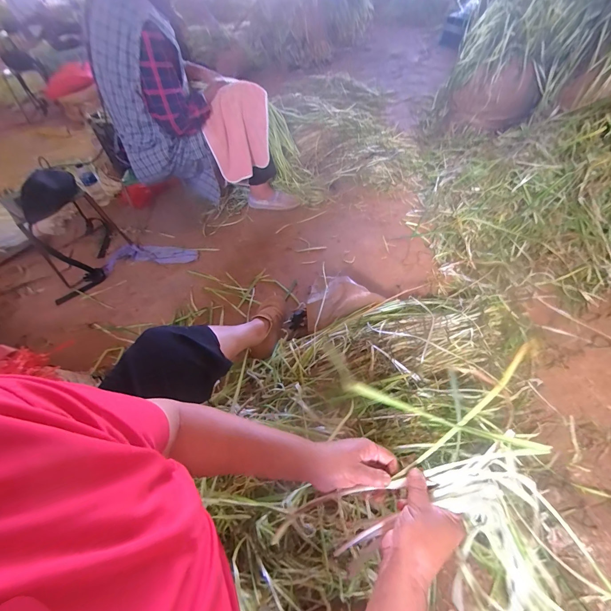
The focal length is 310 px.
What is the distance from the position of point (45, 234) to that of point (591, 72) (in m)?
2.29

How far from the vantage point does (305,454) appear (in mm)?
390

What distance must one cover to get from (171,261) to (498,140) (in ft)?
4.71

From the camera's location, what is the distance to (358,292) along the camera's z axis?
0.96 meters

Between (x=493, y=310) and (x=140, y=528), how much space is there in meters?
1.03

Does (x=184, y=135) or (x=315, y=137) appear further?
(x=315, y=137)

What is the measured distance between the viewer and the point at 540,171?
1072 mm

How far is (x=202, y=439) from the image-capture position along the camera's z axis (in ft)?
1.26

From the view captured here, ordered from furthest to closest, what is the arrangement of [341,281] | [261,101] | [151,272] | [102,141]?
[102,141], [151,272], [261,101], [341,281]

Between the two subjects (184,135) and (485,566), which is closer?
(485,566)

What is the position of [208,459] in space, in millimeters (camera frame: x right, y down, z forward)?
(-120, 191, 386)

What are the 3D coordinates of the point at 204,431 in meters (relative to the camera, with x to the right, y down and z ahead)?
(-0.125, 0.156, 0.386)

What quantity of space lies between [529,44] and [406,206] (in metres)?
0.74

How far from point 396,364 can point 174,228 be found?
1104mm

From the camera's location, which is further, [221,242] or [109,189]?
[109,189]

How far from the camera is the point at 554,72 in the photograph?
1226 mm

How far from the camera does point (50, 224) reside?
141.8cm

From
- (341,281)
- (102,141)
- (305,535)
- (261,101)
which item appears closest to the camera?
(305,535)

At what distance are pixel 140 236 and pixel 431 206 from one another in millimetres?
1273

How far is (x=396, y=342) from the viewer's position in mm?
857

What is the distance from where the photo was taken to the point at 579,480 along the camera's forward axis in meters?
0.72

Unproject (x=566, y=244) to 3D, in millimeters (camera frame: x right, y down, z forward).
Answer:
(874, -204, 1042)

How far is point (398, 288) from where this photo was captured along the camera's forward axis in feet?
3.70
